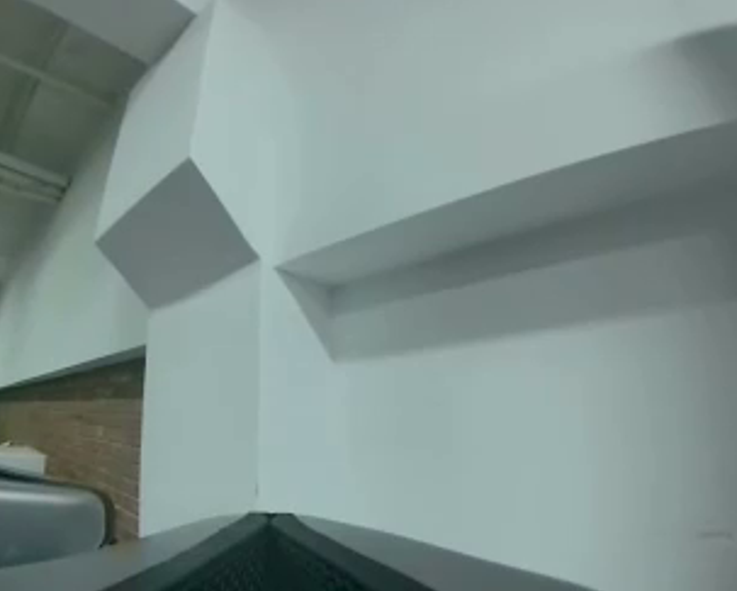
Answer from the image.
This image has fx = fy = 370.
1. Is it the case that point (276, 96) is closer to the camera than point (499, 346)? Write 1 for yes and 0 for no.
0
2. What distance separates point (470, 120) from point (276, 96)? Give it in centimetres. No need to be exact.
~46 cm
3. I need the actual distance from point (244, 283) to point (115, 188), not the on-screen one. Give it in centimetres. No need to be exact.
~42 cm
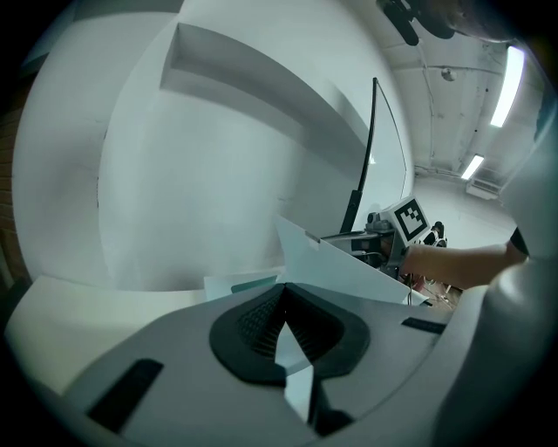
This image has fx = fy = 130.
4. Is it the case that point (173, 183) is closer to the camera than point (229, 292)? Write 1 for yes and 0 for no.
0
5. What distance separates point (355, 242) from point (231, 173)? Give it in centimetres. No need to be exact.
~45 cm
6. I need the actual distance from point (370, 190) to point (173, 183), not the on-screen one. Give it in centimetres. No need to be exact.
~75 cm
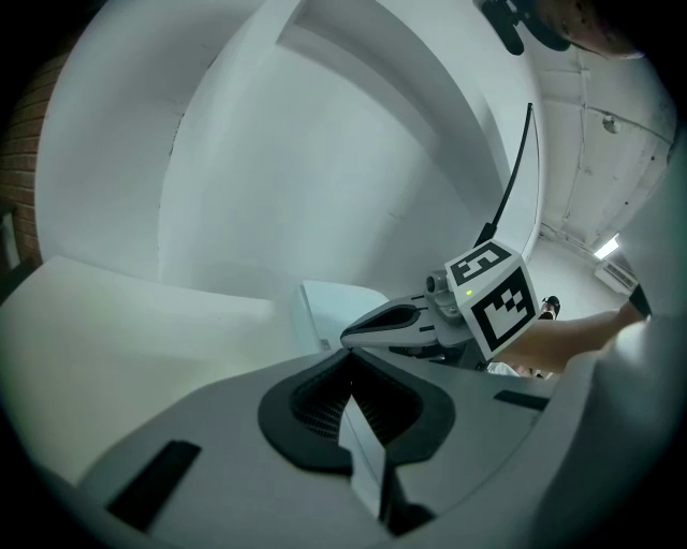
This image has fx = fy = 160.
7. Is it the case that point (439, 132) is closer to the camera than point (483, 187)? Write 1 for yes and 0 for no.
1
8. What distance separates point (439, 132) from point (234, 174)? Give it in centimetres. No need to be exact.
~72 cm
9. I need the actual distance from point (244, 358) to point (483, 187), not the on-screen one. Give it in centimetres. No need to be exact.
~123 cm
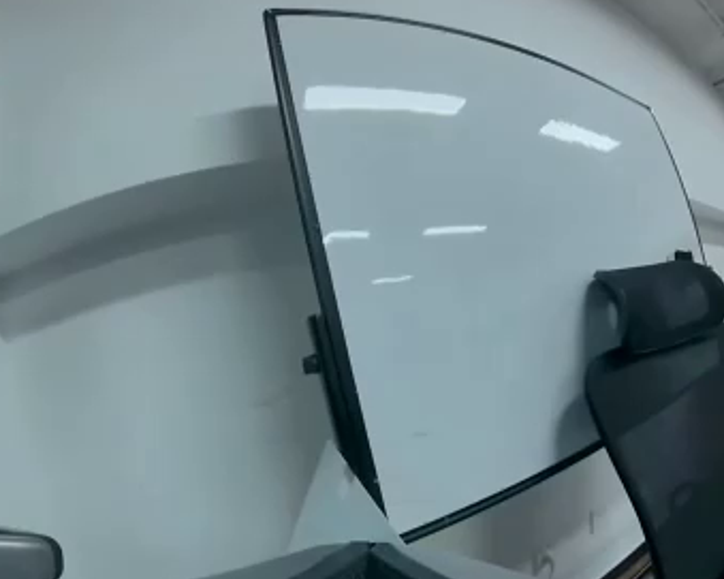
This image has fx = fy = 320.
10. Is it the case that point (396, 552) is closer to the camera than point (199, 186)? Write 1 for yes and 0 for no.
1
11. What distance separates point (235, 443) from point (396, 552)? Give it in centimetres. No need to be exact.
~63 cm
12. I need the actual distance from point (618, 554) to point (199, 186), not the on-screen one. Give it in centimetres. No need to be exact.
~173 cm
